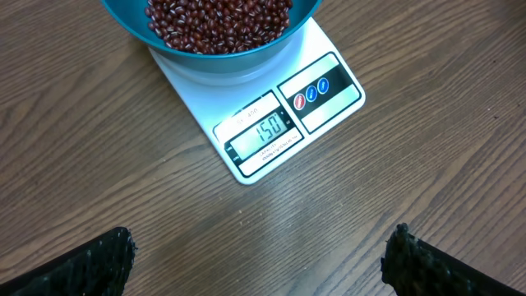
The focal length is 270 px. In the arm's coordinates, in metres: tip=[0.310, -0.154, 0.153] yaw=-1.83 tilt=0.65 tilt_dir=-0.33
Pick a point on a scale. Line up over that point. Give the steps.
Scale: at (265, 108)
Spot straight below the gripper: (252, 216)
Error right in the image ~ 0.009 m
Error up in the image ~ 0.099 m
Image right, in the arm's axes = (cos(yaw), sin(yaw)) = (cos(-1.83), sin(-1.83)) = (-0.256, -0.967)
Image up, in the arm's axes = (-sin(yaw), cos(yaw)) = (0.967, -0.256)
Move = error right * image right + error up * image up = 0.009 * (-0.256, -0.967) + 0.099 * (0.967, -0.256) = (0.093, -0.034) m
Target = tip + move = (0.310, -0.154) + (0.093, -0.034) = (0.403, -0.188) m
Length of the move = sqrt(0.093**2 + (-0.034)**2) = 0.099 m
Lined up to begin with (within 0.02 m)? 0.099 >= 0.02, so no
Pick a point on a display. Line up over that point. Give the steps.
Display: at (265, 131)
Spot straight below the gripper: (252, 216)
Error right in the image ~ 0.009 m
Error up in the image ~ 0.078 m
Image right, in the arm's axes = (cos(yaw), sin(yaw)) = (cos(-1.83), sin(-1.83)) = (-0.256, -0.967)
Image up, in the arm's axes = (-sin(yaw), cos(yaw)) = (0.967, -0.256)
Move = error right * image right + error up * image up = 0.009 * (-0.256, -0.967) + 0.078 * (0.967, -0.256) = (0.073, -0.029) m
Target = tip + move = (0.310, -0.154) + (0.073, -0.029) = (0.383, -0.183) m
Length of the move = sqrt(0.073**2 + (-0.029)**2) = 0.079 m
Lined up to begin with (within 0.02 m)? 0.079 >= 0.02, so no
